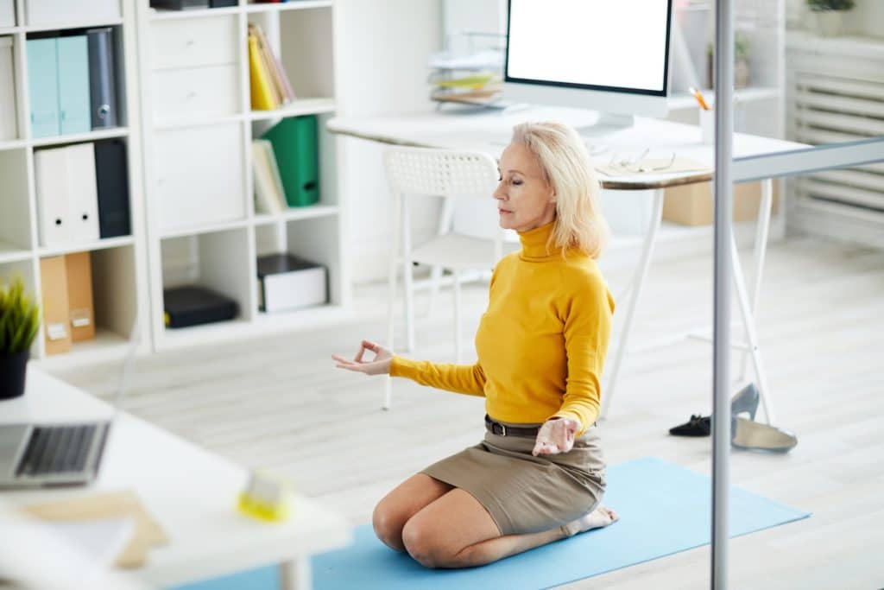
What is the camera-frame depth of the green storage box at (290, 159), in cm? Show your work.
Opposite edges: (288, 117), (296, 207)
Physical size across the line of sight ~ 31.1 cm
Size in the image = sqrt((296 - 288)**2 + (207 - 117)**2) = 90 px
Focal length ~ 1470 px
Distance = focal length * physical size / size in the image = 1470 * 31.1 / 90 = 508.0 cm
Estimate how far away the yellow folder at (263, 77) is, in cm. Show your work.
Opposite edges: (253, 34), (260, 111)
Physical size across the line of sight ~ 25.4 cm
Size in the image = sqrt((260 - 253)**2 + (111 - 34)**2) = 77 px
Distance = focal length * physical size / size in the image = 1470 * 25.4 / 77 = 484.9 cm
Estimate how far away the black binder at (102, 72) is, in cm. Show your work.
Opposite edges: (100, 28), (104, 128)
Physical size across the line of sight ~ 30.5 cm
Size in the image = sqrt((104 - 100)**2 + (128 - 28)**2) = 100 px
Distance = focal length * physical size / size in the image = 1470 * 30.5 / 100 = 448.4 cm
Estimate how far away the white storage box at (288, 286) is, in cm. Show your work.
Opposite edges: (258, 282), (328, 282)
Physical size across the line of sight ~ 24.0 cm
Size in the image = 328 - 258 = 70 px
Distance = focal length * physical size / size in the image = 1470 * 24.0 / 70 = 504.0 cm
